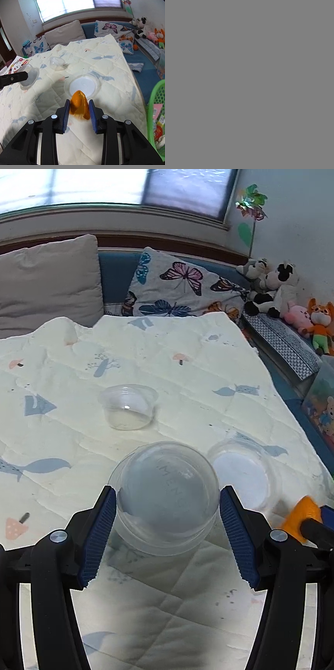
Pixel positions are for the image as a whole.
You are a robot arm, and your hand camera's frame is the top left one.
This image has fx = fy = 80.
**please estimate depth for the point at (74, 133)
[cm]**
Close to 14.3cm.

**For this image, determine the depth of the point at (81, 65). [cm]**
It's 29.6cm away.

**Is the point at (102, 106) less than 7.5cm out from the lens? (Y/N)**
N

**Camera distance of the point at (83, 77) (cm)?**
It's 24.7cm away.

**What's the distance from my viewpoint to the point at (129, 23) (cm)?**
78.2cm from the camera.

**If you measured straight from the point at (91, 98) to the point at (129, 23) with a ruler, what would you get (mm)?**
Around 1322mm, point to point.

